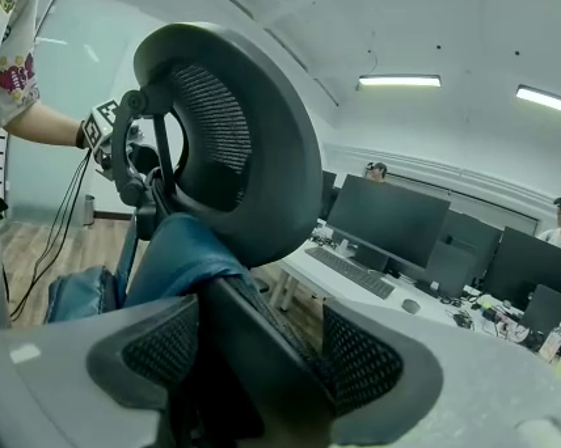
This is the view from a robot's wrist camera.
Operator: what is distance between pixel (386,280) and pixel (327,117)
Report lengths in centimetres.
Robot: 385.6 cm
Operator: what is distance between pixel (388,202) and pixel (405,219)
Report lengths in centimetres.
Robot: 11.0 cm
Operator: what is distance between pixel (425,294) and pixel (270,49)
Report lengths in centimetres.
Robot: 360.0 cm
